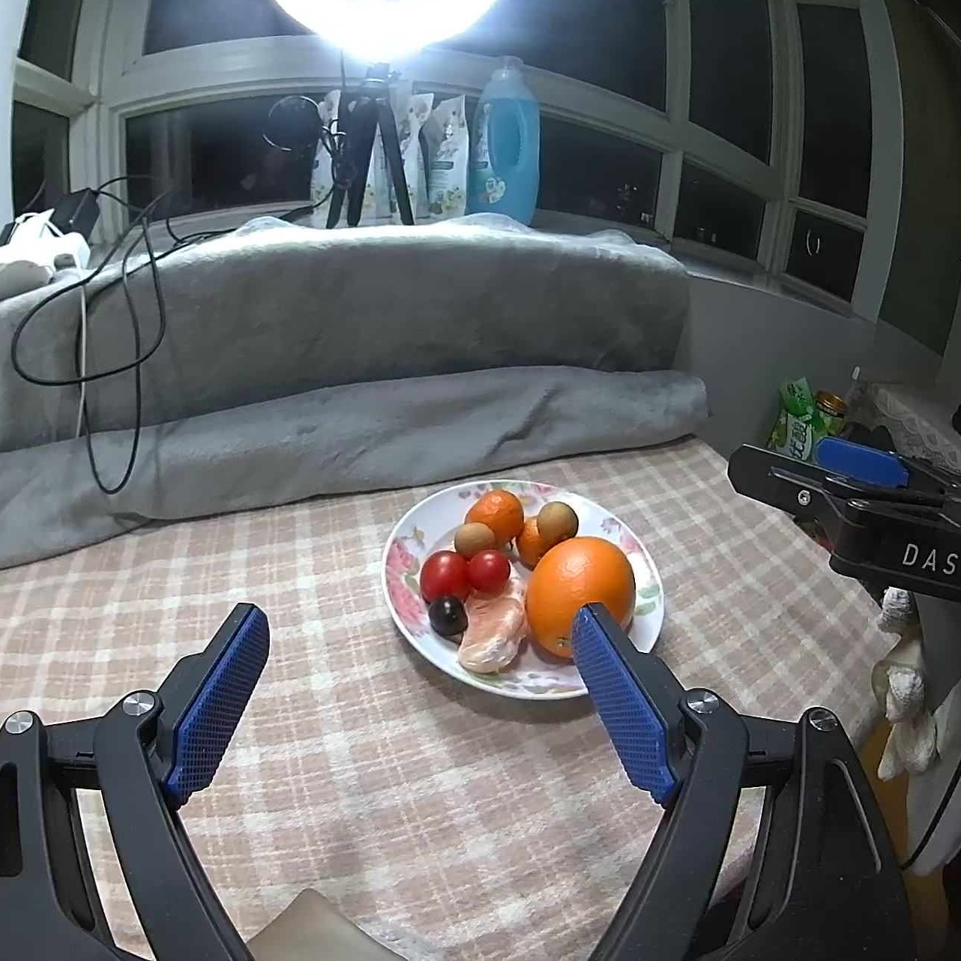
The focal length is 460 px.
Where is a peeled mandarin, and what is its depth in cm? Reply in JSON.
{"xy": [494, 636], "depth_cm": 22.7}
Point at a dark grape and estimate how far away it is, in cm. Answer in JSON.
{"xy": [447, 615], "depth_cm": 24.4}
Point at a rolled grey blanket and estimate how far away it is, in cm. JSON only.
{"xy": [310, 444], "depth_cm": 35.5}
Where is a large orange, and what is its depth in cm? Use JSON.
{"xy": [580, 579], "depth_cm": 22.9}
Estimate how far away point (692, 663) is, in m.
0.25
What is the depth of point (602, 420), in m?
0.43
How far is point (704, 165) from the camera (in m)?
1.08
